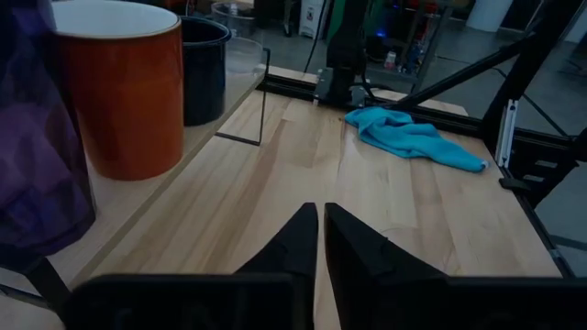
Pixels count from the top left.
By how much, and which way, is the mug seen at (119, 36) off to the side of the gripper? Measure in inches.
Probably 4.5 inches to the left.
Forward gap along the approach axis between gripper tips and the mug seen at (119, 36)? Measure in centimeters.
Roughly 9.3 centimeters.
